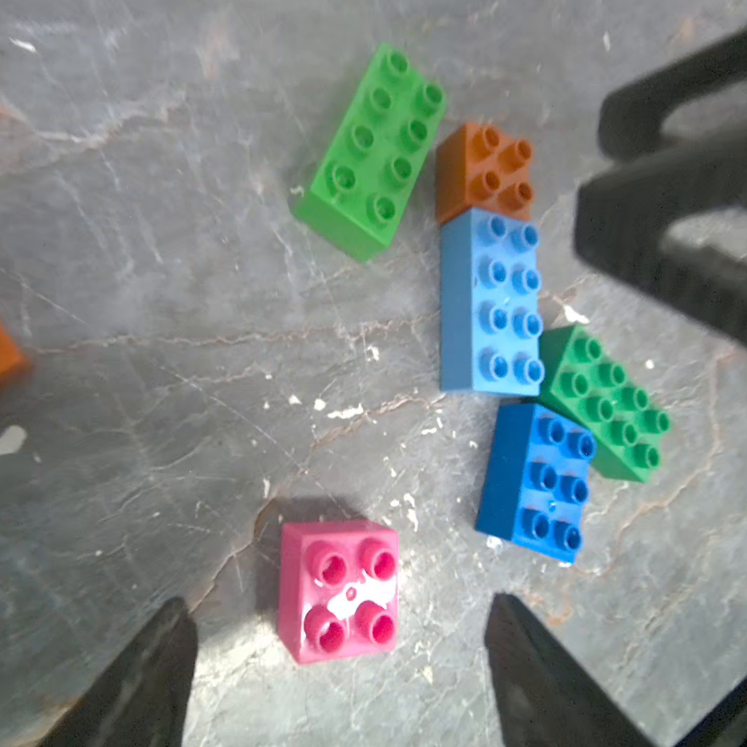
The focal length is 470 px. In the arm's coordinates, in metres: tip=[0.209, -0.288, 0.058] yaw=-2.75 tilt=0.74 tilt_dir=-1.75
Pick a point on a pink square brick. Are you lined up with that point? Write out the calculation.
Pink square brick: pixel (340, 557)
Where the gripper would land if it went straight down: (259, 544)
Offset right in the picture ≈ 0.017 m
Offset up in the picture ≈ -0.001 m
Picture right, in the arm's axes = (cos(yaw), sin(yaw)) = (cos(-2.75), sin(-2.75)) = (-0.924, -0.382)
Picture up, in the arm's axes = (-sin(yaw), cos(yaw)) = (0.382, -0.924)
Move = offset right × picture right + offset up × picture up = 0.017 × (-0.924, -0.382) + (-0.001) × (0.382, -0.924) = (-0.016, -0.006) m
Goal = tip + move = (0.209, -0.288) + (-0.016, -0.006) = (0.193, -0.294) m
Distance to move = √((-0.016)² + (-0.006)²) = 0.017 m
Lined up (within 0.02 m)? 0.017 < 0.02, so yes
